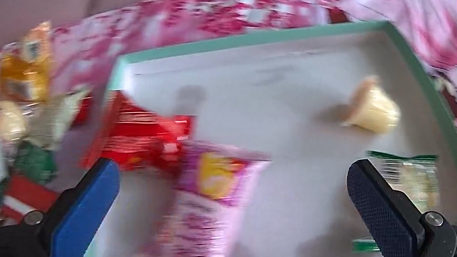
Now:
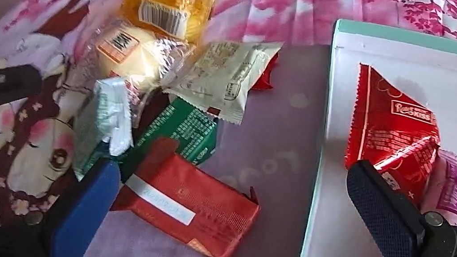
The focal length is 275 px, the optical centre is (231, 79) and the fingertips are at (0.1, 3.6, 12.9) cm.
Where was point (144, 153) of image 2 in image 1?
[14, 182]
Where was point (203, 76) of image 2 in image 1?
[41, 123]
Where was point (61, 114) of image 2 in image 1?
out of view
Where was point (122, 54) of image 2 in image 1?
out of view
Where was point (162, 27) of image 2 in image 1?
[21, 95]
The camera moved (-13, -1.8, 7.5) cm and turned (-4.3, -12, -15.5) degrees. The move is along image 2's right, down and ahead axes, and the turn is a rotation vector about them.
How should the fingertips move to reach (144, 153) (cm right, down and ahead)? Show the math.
Match in image 1: (14, 182)
Lens distortion: too large to triangulate
Depth ~ 16.8 cm
Right of the camera ~ -5.7 cm
Down from the camera ~ 4.8 cm
Offset = (right, down, depth) - fingertips = (-5.7, 4.8, 16.8) - (0.1, 3.6, 12.9) = (-5.8, 1.2, 3.9) cm
Between the fingers? no
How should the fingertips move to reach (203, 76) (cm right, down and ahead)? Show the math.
Match in image 1: (41, 123)
Lens distortion: too large to triangulate
Depth ~ 19.8 cm
Right of the camera = (x - centre x) * depth / focal length = (203 - 231) * 19.8 / 275 = -2.0 cm
Down from the camera = (y - centre y) * depth / focal length = (76 - 79) * 19.8 / 275 = -0.2 cm
Offset = (right, down, depth) - fingertips = (-2.0, -0.2, 19.8) - (0.1, 3.6, 12.9) = (-2.1, -3.8, 6.9) cm
Between the fingers? no
